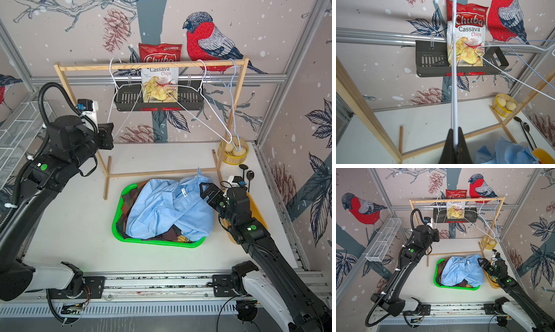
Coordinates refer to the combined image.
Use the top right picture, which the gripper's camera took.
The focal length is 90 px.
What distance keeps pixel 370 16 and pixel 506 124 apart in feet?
2.686

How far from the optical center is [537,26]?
0.483 meters

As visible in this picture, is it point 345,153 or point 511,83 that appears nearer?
point 345,153

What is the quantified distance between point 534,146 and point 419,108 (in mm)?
730

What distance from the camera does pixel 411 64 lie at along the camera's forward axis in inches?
19.82

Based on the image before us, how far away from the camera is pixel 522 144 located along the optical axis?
51.2 cm

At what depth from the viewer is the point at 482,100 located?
0.732 m

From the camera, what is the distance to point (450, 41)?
364 mm

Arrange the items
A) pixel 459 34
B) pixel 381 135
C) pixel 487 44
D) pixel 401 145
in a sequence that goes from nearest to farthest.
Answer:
pixel 381 135 < pixel 459 34 < pixel 487 44 < pixel 401 145

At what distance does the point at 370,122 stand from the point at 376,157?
341 millimetres

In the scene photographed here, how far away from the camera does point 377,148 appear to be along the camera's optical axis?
0.461 metres

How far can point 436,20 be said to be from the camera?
396mm

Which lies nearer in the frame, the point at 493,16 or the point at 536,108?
the point at 493,16

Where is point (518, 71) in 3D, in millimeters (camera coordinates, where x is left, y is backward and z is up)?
(-597, -708, 83)

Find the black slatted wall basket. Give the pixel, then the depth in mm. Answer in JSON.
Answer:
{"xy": [461, 68], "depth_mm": 350}

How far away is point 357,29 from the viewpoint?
1.112 ft

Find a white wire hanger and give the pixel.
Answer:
(454, 84)

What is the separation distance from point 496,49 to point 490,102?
0.422 meters

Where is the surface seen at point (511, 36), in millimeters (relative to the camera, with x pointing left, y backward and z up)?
(-388, -502, 250)
